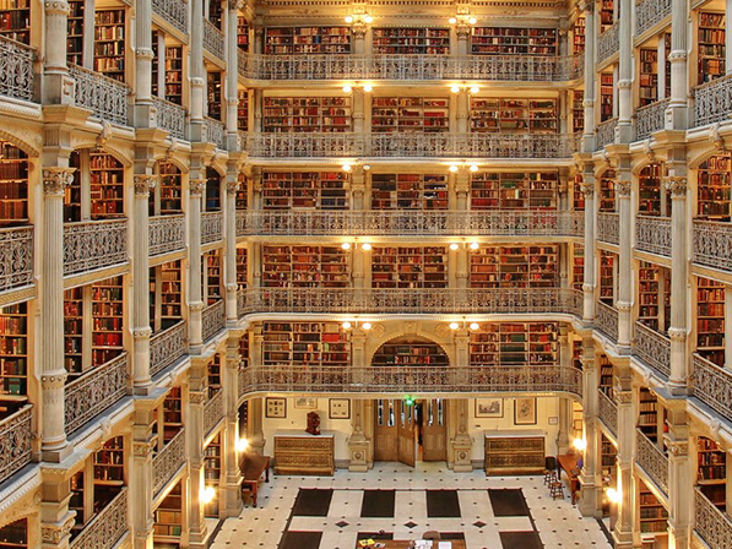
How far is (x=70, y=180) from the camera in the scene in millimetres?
7498

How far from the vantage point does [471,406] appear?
16.5 metres

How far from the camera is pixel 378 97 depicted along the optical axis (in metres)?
16.1

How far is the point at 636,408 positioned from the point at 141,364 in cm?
735

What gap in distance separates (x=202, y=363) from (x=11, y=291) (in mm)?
5104

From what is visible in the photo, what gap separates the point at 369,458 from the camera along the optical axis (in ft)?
54.7

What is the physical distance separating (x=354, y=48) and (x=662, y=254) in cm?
865

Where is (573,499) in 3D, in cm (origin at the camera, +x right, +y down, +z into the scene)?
(407, 439, 1479)

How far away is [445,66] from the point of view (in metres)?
15.4

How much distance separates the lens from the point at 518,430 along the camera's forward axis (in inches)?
649

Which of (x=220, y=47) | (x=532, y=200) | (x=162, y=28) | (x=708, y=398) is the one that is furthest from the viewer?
(x=532, y=200)

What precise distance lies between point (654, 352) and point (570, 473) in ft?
18.3

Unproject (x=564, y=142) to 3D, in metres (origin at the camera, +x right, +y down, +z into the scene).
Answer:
(4.13, -2.74, 15.30)

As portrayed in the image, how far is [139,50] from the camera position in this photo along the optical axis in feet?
30.7

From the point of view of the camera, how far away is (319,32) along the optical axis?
1608 centimetres

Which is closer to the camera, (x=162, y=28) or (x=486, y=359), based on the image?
(x=162, y=28)

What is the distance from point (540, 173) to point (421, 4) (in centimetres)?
445

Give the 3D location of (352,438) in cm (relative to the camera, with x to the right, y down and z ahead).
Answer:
(-27, 354, 1659)

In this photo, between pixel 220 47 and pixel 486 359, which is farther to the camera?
pixel 486 359

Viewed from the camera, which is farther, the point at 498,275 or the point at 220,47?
the point at 498,275

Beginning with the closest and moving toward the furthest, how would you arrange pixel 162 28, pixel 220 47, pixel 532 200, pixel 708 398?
pixel 708 398, pixel 162 28, pixel 220 47, pixel 532 200

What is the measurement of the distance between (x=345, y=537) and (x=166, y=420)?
3.75 meters

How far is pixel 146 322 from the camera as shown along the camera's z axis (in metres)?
9.63
